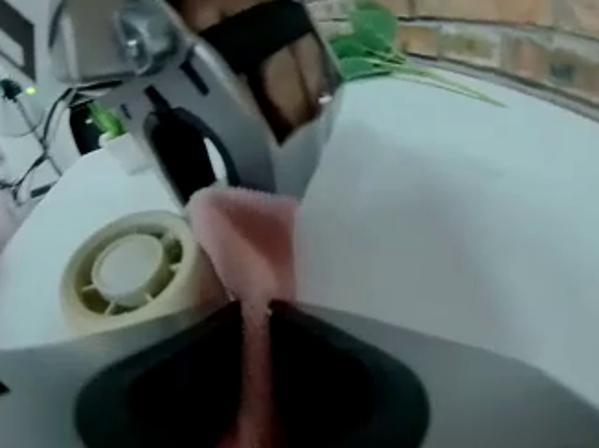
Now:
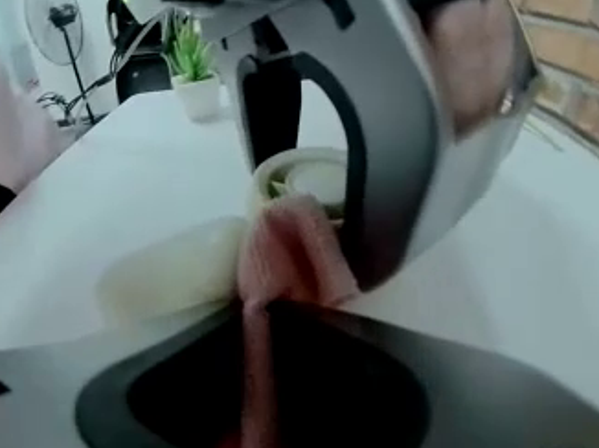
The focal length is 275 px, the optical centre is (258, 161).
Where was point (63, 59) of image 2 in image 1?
[20, 130]
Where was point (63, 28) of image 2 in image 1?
[15, 99]
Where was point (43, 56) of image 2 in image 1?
out of view
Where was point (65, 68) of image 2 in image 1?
[24, 138]
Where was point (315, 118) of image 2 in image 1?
hidden
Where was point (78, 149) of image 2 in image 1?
[36, 216]
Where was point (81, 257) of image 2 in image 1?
[38, 328]
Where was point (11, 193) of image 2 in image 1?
out of view
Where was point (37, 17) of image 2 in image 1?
out of view
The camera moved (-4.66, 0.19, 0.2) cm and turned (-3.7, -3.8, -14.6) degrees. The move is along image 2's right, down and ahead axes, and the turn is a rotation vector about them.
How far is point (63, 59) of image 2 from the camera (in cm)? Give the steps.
In image 1: (20, 130)
Lens distortion: too large to triangulate
Depth ≈ 194.0 cm
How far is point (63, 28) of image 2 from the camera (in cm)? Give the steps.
In image 1: (15, 99)
Lens distortion: too large to triangulate
Depth ≈ 176.6 cm
